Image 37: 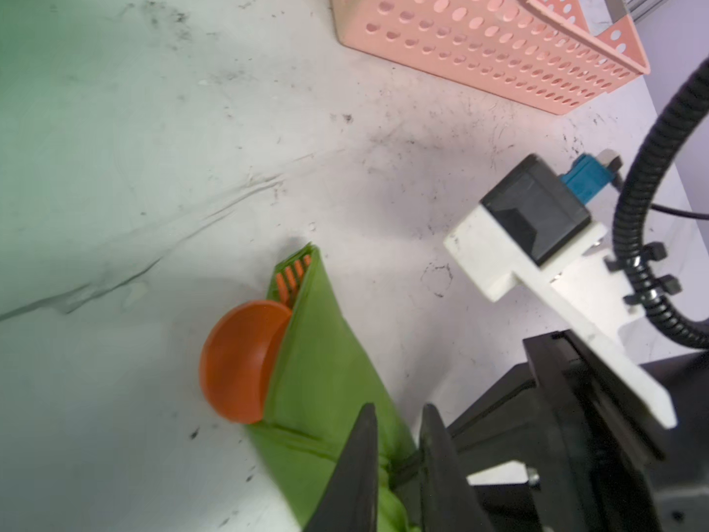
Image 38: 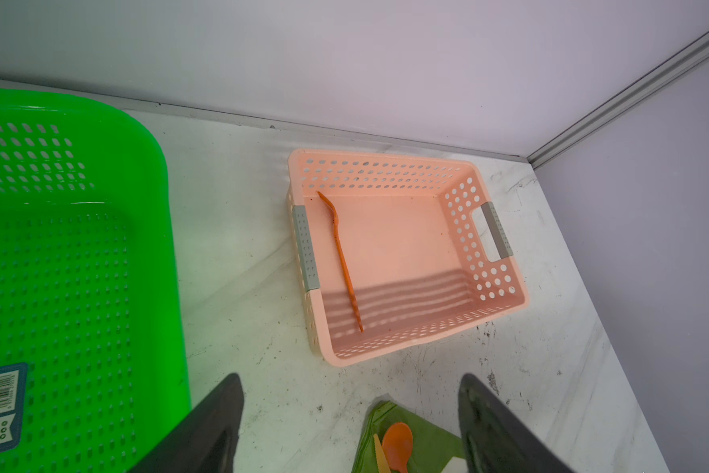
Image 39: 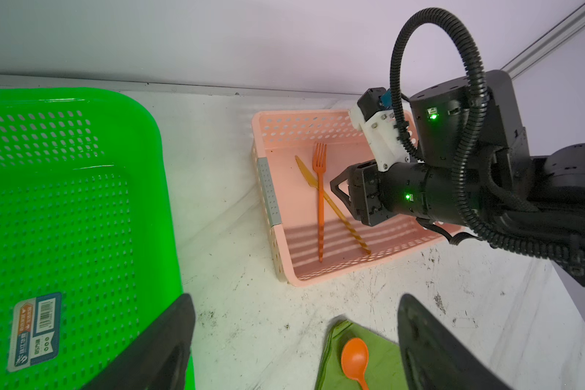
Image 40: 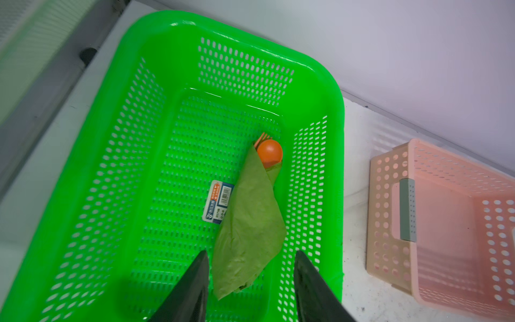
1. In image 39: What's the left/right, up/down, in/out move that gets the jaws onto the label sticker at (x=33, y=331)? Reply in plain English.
Roughly 0.249 meters to the left, 0.148 meters down and 0.086 meters forward.
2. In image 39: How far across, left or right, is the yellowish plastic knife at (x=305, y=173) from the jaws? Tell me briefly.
Maybe 0.016 meters to the right.
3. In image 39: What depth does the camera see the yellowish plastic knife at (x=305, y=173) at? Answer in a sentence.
It's 0.408 meters away.
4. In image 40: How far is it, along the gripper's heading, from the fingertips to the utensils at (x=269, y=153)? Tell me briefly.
Roughly 0.185 meters ahead of the tips.
